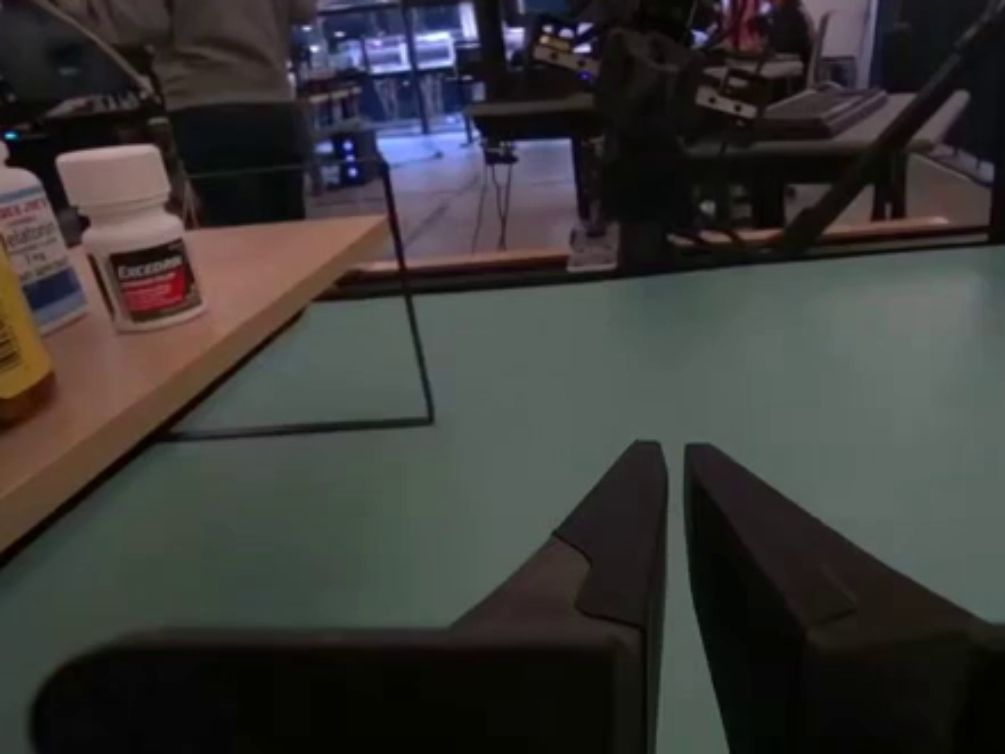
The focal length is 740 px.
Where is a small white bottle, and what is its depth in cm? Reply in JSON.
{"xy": [117, 185], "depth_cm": 28.5}
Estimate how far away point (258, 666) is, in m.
0.035
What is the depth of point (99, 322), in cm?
31.7
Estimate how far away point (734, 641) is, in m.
0.078
